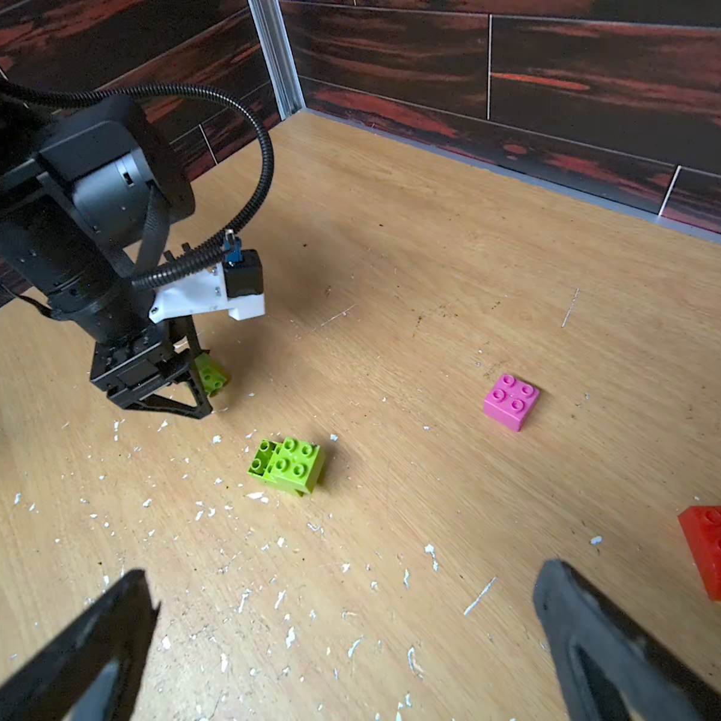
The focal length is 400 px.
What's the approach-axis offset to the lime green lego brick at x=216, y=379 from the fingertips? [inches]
11.7in
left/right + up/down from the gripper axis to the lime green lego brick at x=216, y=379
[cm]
Left by 12.4cm; down by 11.6cm
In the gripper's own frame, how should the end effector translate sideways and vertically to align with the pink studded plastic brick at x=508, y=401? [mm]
Right by 137mm; down by 87mm
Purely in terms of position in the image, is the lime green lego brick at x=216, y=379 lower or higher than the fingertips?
Higher
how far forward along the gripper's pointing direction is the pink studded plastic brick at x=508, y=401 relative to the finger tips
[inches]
8.4in
